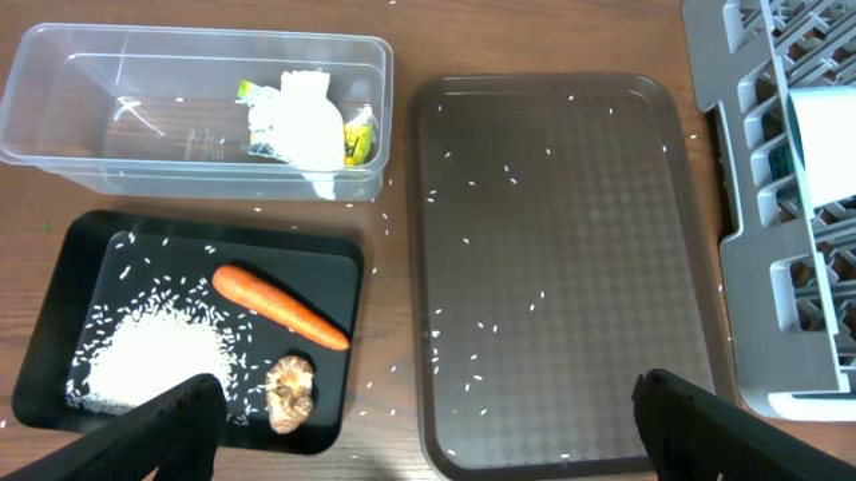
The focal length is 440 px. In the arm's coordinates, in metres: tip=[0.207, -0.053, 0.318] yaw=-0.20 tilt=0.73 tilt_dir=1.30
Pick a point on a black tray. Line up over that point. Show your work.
Black tray: at (335, 388)
Where the gripper would land: (406, 368)
Error right in the picture ≈ -0.066 m
Error up in the picture ≈ -0.017 m
Picture right, in the arm's axes = (cos(yaw), sin(yaw)) = (cos(-0.20), sin(-0.20)) = (0.980, -0.199)
Picture up, in the arm's axes = (-sin(yaw), cos(yaw)) = (0.199, 0.980)
Move = error right × picture right + error up × picture up = -0.066 × (0.980, -0.199) + (-0.017) × (0.199, 0.980) = (-0.068, -0.004) m
Target = tip + move = (0.207, -0.053) + (-0.068, -0.004) = (0.139, -0.057) m
Distance to move = √((-0.068)² + (-0.004)²) = 0.068 m
Lined up before the move (within 0.02 m)? 0.068 ≥ 0.02, so no
